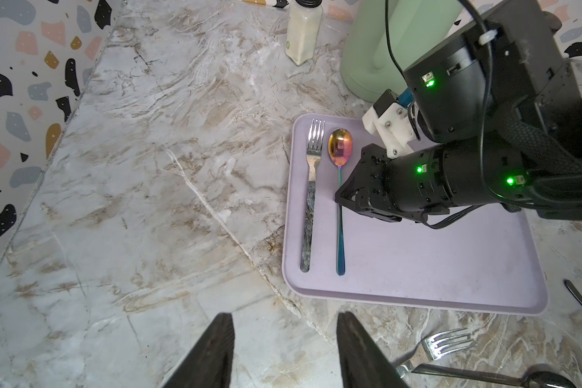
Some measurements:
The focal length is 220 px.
If the robot moves its gripper to the right, does the gripper move away from the lilac plastic tray at x=470, y=265? Format: JSON

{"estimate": false}

Does the lilac plastic tray at x=470, y=265 need to move down or up in the image so that it reaches the dark metal spoon at x=540, y=376? Format: JSON

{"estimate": "down"}

Looking at the picture, is the dark metal spoon at x=540, y=376 to the right or to the left of the fingertips? Format: JSON

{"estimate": "right"}

